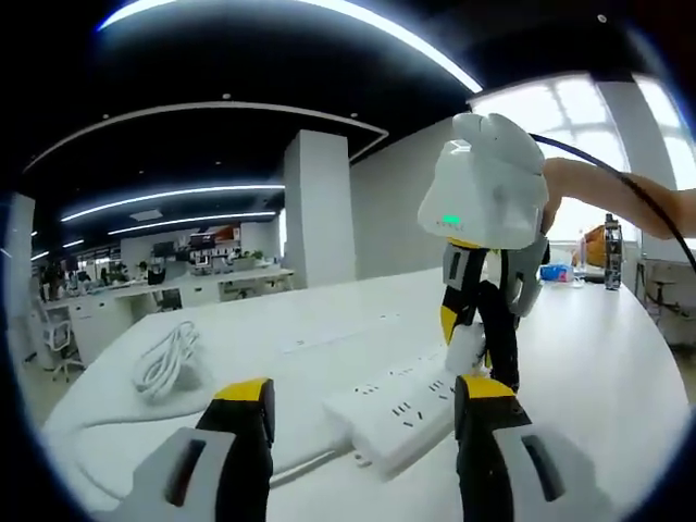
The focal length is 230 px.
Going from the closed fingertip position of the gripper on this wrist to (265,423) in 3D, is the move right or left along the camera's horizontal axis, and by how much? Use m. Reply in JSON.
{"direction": "left", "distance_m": 0.036}

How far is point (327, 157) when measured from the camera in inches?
112.44

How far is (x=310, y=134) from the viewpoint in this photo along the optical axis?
2.687m

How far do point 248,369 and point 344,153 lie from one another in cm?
330.2

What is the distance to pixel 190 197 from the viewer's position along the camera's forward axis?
152.18 inches

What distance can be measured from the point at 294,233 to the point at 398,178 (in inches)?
66.19

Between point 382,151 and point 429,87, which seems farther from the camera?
point 382,151

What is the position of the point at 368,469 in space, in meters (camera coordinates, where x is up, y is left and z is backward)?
(-0.141, -0.006, -0.122)

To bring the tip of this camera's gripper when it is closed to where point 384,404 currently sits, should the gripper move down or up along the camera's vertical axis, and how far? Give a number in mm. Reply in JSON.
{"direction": "down", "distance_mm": 54}

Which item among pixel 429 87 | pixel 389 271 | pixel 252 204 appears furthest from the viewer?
pixel 252 204

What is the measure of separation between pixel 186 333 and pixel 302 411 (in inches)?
9.58

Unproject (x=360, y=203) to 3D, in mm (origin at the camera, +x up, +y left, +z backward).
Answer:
(1233, -23, -3917)

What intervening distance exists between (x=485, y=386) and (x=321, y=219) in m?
2.932

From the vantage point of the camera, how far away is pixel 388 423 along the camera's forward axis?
0.142 metres

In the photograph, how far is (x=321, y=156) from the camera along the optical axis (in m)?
2.807

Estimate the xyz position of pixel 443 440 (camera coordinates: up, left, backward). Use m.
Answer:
(-0.132, -0.067, -0.138)

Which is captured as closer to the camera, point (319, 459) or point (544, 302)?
point (319, 459)

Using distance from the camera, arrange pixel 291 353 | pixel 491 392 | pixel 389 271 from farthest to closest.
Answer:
pixel 389 271, pixel 291 353, pixel 491 392

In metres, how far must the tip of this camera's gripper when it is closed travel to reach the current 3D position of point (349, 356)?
0.203

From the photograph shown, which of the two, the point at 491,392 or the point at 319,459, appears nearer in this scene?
the point at 491,392

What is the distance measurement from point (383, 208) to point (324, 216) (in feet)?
3.443

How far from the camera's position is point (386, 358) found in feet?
0.983

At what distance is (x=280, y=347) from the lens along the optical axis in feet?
1.147

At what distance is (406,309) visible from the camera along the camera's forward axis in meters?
0.538

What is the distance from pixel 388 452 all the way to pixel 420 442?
0.026 metres

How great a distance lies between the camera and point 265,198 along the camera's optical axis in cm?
501.2

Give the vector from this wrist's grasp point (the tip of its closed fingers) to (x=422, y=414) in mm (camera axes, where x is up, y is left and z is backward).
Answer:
(-57, -51, -24)
